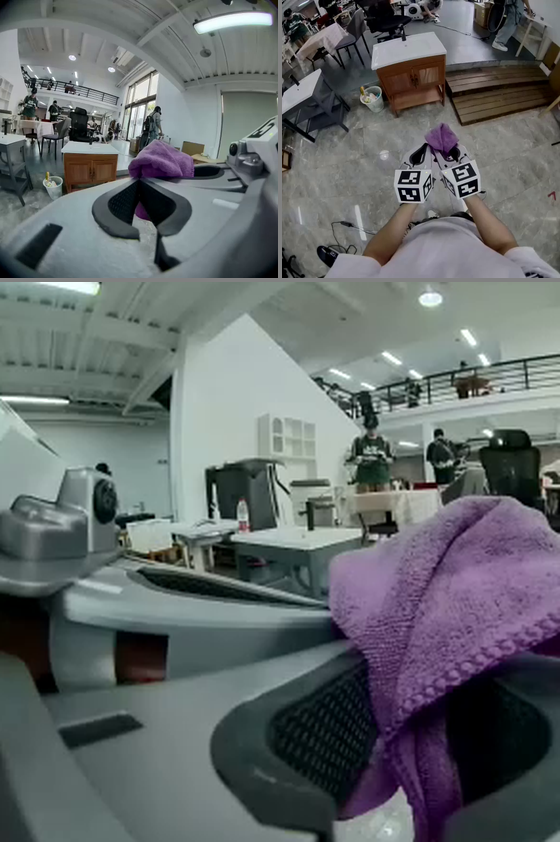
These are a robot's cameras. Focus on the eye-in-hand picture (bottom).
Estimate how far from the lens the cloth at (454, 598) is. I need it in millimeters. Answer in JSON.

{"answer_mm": 79}

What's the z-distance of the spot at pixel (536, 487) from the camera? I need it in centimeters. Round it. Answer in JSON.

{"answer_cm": 149}

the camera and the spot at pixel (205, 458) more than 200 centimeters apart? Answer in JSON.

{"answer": true}

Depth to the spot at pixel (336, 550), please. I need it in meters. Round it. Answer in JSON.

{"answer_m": 1.47}

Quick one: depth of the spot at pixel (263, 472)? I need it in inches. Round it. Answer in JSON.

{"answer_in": 117}

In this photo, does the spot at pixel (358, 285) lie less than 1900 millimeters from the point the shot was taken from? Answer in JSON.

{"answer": false}

